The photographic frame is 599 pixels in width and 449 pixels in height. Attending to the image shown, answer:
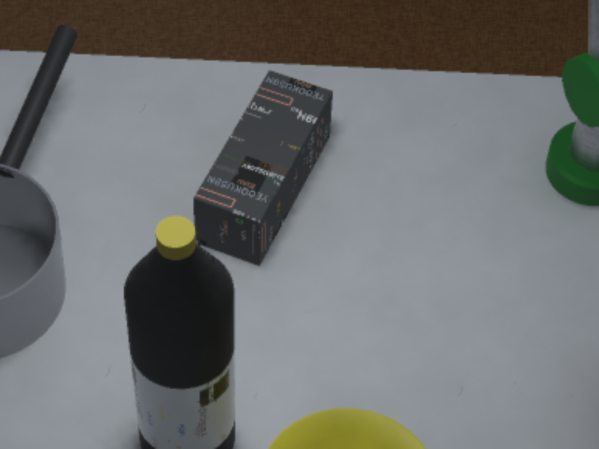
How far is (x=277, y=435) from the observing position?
139.6 centimetres

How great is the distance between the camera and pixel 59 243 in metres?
1.44

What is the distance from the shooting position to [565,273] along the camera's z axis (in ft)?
5.06

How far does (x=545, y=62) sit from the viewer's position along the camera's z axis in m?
2.74

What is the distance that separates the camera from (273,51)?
2739 millimetres

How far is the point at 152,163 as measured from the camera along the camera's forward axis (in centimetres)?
161.1

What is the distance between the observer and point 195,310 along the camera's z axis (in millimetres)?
1199

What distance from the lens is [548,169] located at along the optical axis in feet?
5.25

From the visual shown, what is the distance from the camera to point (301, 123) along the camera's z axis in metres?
1.55
